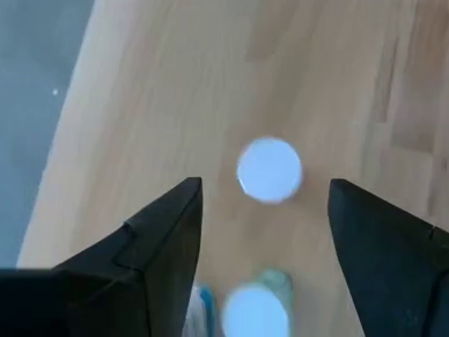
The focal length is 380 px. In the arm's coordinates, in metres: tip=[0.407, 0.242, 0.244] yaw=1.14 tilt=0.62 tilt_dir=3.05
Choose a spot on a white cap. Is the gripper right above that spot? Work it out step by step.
White cap: pixel (271, 169)
Spot straight below the gripper: (301, 207)
Gap right in the image ≈ -0.008 m
Gap up in the image ≈ 0.014 m
Image right, in the arm's axes = (cos(yaw), sin(yaw)) = (cos(1.14), sin(1.14)) = (0.418, 0.909)
Image up, in the arm's axes = (-sin(yaw), cos(yaw)) = (-0.909, 0.418)
Move = gap right × image right + gap up × image up = -0.008 × (0.418, 0.909) + 0.014 × (-0.909, 0.418) = (-0.016, -0.001) m
New position = tip + move = (0.407, 0.242) + (-0.016, -0.001) = (0.391, 0.241) m
Distance to move = √((-0.016)² + (-0.001)²) = 0.016 m
Lined up (within 0.02 m)? 0.016 < 0.02, so yes
